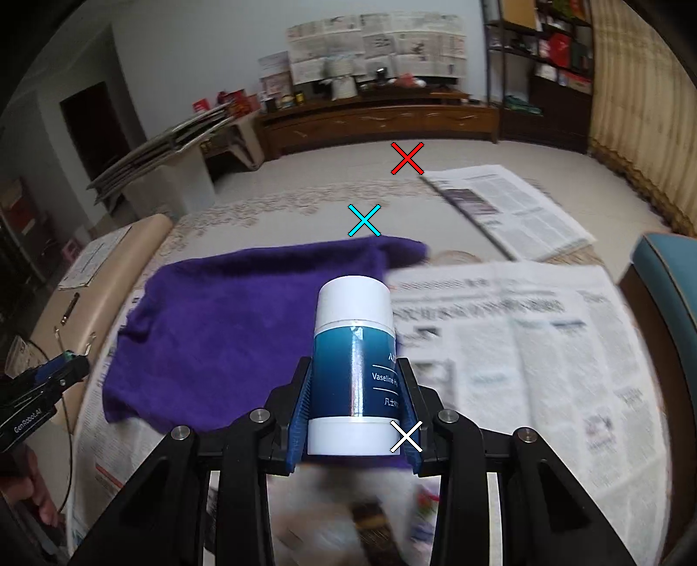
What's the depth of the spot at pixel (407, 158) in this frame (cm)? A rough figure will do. 150cm.
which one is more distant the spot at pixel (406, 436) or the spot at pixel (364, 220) It's the spot at pixel (364, 220).
